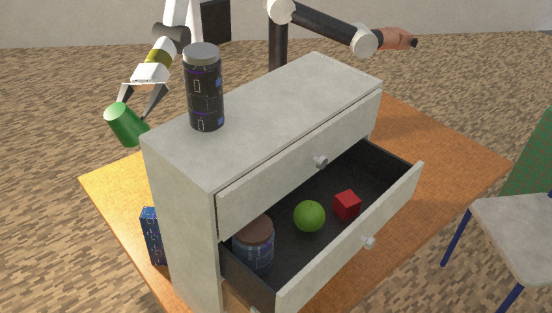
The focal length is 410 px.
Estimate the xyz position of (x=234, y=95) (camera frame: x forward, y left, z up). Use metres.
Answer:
(0.829, 0.084, 0.122)

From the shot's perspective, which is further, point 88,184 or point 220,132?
point 88,184

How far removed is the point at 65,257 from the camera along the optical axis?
2.068 meters

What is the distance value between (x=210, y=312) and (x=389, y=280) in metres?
1.366

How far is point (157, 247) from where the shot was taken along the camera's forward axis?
3.424ft

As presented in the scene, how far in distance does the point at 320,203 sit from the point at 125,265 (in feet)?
4.784

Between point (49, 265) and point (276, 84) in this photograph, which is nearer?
point (276, 84)

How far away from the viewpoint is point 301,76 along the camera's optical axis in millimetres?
896

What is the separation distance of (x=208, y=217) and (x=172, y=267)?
348 mm

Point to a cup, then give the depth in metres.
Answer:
[125, 124], 0.920 metres

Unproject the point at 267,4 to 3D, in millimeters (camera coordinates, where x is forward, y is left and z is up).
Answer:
(1125, 22, 413)

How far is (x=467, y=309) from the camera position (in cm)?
193.4

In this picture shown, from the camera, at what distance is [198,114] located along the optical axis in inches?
27.70

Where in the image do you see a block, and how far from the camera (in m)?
(346,205), 0.882 m

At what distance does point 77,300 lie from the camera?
189.4cm

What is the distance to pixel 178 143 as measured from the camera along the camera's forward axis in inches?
27.87

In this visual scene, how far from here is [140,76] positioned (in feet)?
3.277

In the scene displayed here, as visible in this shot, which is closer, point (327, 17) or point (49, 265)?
point (327, 17)

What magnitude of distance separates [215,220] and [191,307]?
0.411m

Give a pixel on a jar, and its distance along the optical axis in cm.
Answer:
(255,244), 72.6 cm
